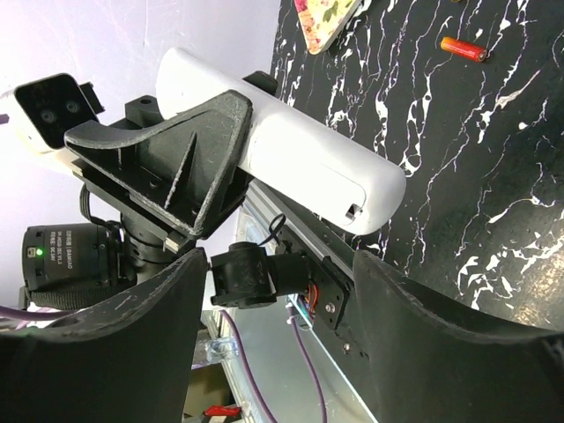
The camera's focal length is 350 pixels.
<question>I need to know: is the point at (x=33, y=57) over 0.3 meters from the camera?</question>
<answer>Yes</answer>
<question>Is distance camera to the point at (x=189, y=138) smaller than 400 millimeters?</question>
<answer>Yes</answer>
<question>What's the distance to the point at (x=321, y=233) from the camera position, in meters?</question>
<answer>0.518 meters</answer>
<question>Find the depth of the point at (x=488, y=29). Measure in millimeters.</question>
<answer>280 millimeters</answer>
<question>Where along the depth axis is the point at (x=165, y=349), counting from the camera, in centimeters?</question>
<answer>9.6 centimeters</answer>
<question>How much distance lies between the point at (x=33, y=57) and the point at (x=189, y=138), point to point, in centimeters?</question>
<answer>52.1 centimeters</answer>
